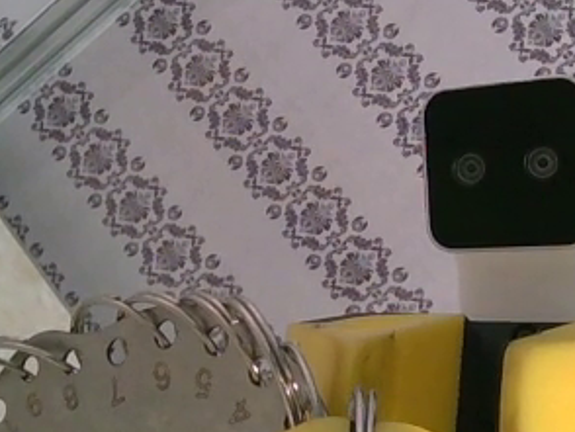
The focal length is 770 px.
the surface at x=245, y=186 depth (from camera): 73 cm
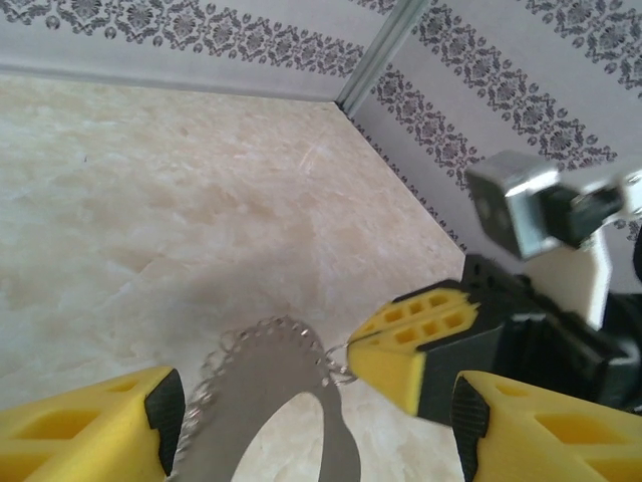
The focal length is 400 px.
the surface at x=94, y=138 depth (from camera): 41 cm
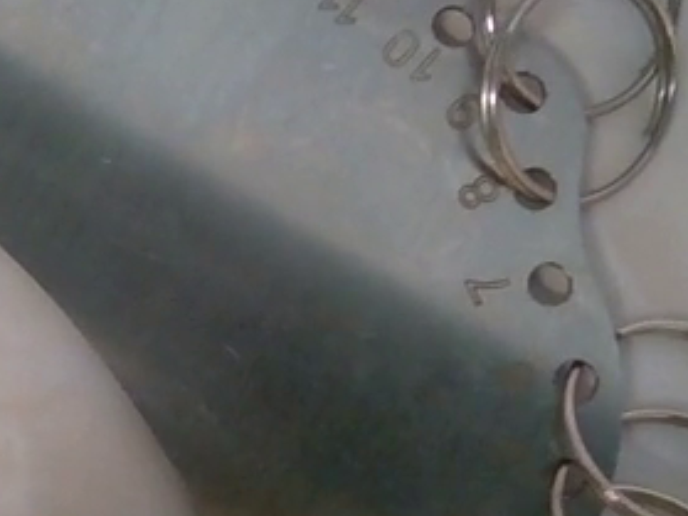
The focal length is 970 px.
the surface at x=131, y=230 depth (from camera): 10 cm
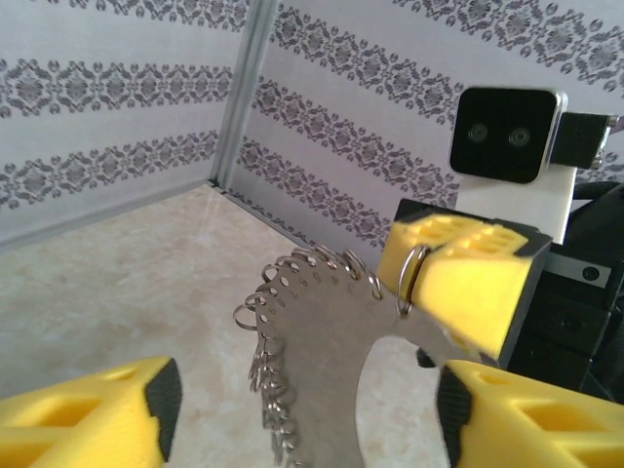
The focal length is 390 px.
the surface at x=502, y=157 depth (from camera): 18 cm
